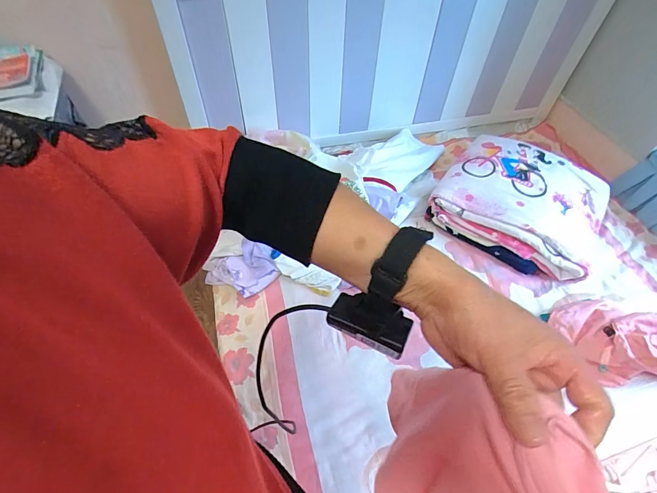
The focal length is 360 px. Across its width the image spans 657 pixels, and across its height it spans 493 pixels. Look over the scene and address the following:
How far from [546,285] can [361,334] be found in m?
1.051

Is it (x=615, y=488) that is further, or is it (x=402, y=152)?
(x=402, y=152)

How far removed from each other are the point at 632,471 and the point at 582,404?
874 mm

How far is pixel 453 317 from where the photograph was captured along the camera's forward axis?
0.234m

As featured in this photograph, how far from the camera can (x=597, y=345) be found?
93.0 centimetres

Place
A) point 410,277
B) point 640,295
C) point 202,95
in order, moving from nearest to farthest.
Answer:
1. point 410,277
2. point 640,295
3. point 202,95

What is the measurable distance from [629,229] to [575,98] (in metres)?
0.701

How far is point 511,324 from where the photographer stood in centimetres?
22.5

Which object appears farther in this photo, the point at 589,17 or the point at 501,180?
the point at 589,17

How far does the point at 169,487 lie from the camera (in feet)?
0.497

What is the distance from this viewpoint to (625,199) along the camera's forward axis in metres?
1.397

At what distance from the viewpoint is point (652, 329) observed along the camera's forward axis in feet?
2.958

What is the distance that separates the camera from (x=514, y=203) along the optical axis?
1181 millimetres

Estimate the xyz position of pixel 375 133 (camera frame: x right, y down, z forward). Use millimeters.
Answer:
(202, -487, 1532)

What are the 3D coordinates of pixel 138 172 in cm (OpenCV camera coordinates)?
(-11.8, -4.6, 22.1)

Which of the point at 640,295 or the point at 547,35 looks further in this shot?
the point at 547,35

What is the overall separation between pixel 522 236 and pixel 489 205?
14.7 cm

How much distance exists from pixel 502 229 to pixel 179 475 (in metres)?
1.156

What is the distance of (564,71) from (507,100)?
252 millimetres

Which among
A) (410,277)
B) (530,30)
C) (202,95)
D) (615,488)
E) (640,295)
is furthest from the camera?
(202,95)

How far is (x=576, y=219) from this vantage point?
121.5 cm

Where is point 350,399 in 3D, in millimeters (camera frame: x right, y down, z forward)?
(55, 379, 885)

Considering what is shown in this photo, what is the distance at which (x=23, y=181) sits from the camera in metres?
0.165
